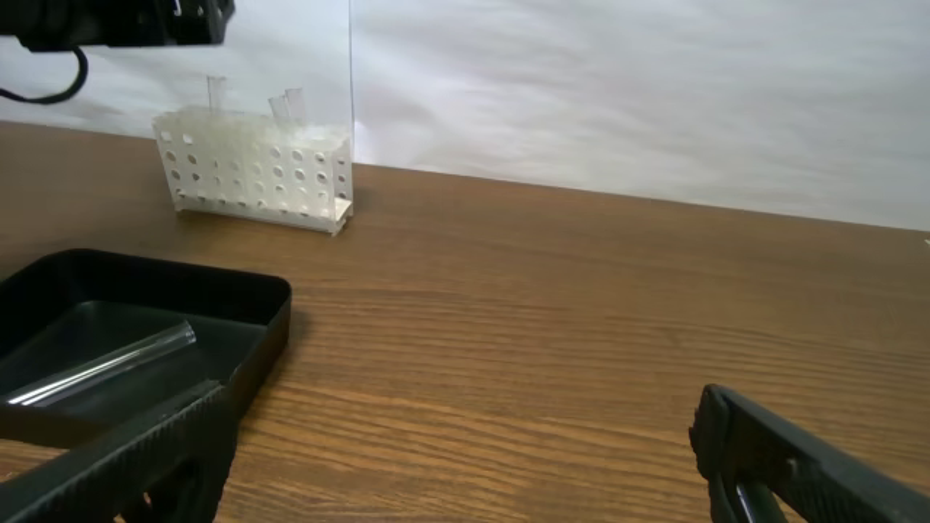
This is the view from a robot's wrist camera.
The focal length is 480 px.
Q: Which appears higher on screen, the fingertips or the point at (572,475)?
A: In the picture, the fingertips appear higher than the point at (572,475).
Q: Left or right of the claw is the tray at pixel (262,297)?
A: Looks like left.
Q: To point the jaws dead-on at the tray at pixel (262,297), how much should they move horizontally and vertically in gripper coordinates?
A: The gripper should go 151 mm left and 110 mm down.
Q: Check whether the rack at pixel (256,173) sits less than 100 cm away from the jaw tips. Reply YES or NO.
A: YES.
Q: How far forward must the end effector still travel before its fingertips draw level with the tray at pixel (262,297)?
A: Looks like 219 mm.
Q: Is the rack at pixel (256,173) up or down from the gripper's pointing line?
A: In the gripper frame, the vertical direction toward the rack at pixel (256,173) is down.
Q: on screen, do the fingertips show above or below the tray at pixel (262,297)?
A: The fingertips appear below the tray at pixel (262,297) in the picture.
